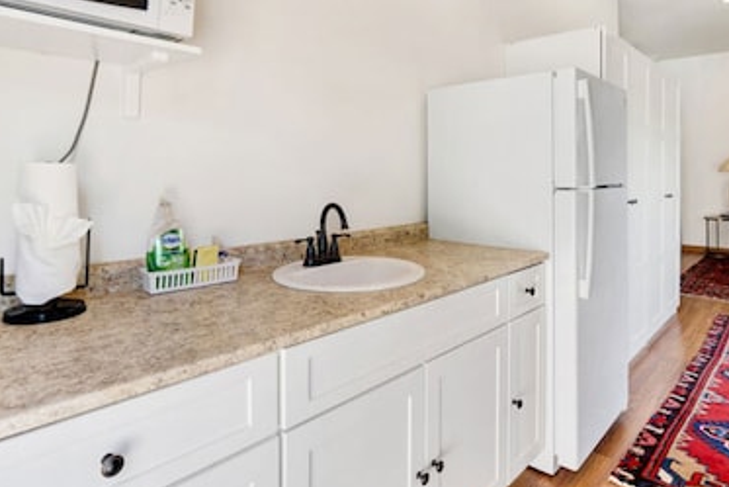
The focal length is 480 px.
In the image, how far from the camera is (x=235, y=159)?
1625 mm

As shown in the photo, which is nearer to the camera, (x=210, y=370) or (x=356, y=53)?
(x=210, y=370)

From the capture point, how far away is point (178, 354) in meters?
0.93

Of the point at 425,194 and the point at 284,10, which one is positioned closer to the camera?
the point at 284,10

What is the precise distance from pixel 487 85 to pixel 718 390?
213cm

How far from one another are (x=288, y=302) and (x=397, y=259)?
0.63 meters

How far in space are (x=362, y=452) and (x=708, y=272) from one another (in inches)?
218

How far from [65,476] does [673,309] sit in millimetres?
4226

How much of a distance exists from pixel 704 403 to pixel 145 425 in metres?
2.70

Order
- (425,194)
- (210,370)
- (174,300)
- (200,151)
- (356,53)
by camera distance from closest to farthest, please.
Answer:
1. (210,370)
2. (174,300)
3. (200,151)
4. (356,53)
5. (425,194)

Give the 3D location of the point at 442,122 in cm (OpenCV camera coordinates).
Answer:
(37, -58, 215)

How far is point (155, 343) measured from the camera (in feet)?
3.25

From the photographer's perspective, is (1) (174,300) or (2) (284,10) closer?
(1) (174,300)

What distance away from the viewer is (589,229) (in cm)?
181

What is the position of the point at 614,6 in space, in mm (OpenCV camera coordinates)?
(2136, -2018, 3675)

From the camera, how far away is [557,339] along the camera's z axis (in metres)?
1.91

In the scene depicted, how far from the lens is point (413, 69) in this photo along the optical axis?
7.13 ft

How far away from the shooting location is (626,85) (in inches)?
100

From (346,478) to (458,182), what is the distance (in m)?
1.33

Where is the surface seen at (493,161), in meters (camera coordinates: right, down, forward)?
(0.56, -0.36, 1.98)

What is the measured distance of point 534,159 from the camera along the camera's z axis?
1829 millimetres

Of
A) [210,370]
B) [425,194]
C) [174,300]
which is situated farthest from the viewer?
[425,194]

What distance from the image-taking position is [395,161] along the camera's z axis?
215cm
